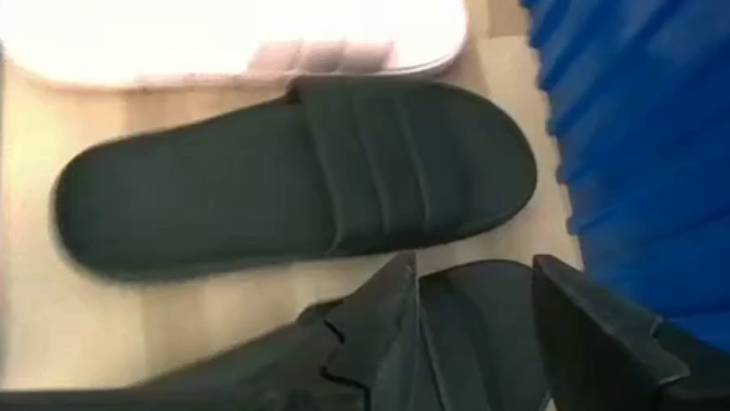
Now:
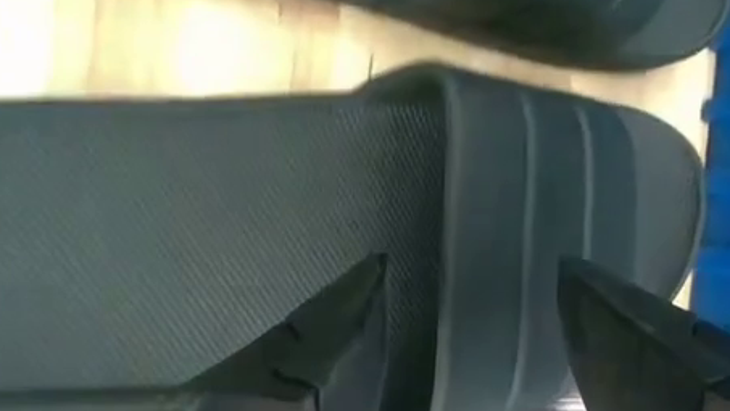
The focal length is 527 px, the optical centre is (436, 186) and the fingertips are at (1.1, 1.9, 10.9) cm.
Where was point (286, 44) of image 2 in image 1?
[265, 300]
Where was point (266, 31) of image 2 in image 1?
[253, 297]
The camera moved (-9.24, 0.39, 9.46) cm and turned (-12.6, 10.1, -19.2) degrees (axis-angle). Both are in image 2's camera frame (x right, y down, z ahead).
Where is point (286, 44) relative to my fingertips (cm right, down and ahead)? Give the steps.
In image 1: (265, 300)
Lens distortion: small
Without the rotation = (265, 300) rotated by (12.6, -10.1, 19.2) degrees = (148, 106)
Shift in x = 148 - 286 = -138 px
Pixels from centre = 148 - 436 = -288 px
Depth = (focal length * move right - pixels from centre * move ahead) / shift = (527 * (-9.24) - (-288) * 9.46) / (-138) = (-4869.48 - (-2724.48)) / (-138) = -2145 / (-138) = 15.5 cm
Right of the camera = (x - centre x) * depth / focal length = (286 - 436) * 15.5 / 527 = -4.4 cm
Down from the camera = (y - centre y) * depth / focal length = (44 - 186) * 15.5 / 527 = -4.2 cm
From the fingertips = (right, down, depth) - fingertips = (-4.4, -4.2, 15.5) - (1.1, 1.9, 10.9) = (-5.5, -6.1, 4.6) cm
Between the fingers? no
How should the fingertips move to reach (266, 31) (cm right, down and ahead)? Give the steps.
In image 1: (253, 297)
Lens distortion: small
Without the rotation = (253, 297) rotated by (12.6, -10.1, 19.2) degrees = (135, 98)
Shift in x = 135 - 266 = -131 px
Pixels from centre = 135 - 436 = -301 px
Depth = (focal length * move right - pixels from centre * move ahead) / shift = (527 * (-9.24) - (-301) * 9.46) / (-131) = (-4869.48 - (-2847.46)) / (-131) = -2022.02 / (-131) = 15.4 cm
Right of the camera = (x - centre x) * depth / focal length = (266 - 436) * 15.4 / 527 = -5.0 cm
Down from the camera = (y - centre y) * depth / focal length = (31 - 186) * 15.4 / 527 = -4.5 cm
From the fingertips = (right, down, depth) - fingertips = (-5.0, -4.5, 15.4) - (1.1, 1.9, 10.9) = (-6.1, -6.4, 4.5) cm
Between the fingers? no
